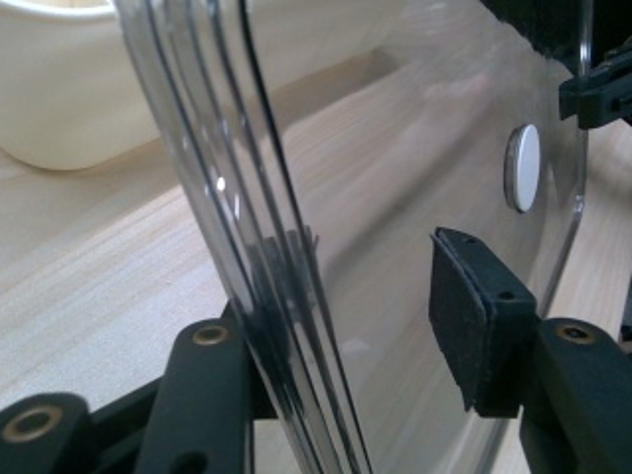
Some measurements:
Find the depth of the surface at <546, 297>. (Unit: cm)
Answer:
Roughly 25.9 centimetres.
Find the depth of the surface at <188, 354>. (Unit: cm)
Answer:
Roughly 6.9 centimetres.
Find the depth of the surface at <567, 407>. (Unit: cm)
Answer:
Roughly 5.5 centimetres.
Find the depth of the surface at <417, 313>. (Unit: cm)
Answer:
Roughly 21.1 centimetres.
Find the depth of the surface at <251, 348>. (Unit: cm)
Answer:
Roughly 7.4 centimetres.
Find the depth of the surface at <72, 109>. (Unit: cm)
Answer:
Roughly 15.0 centimetres.
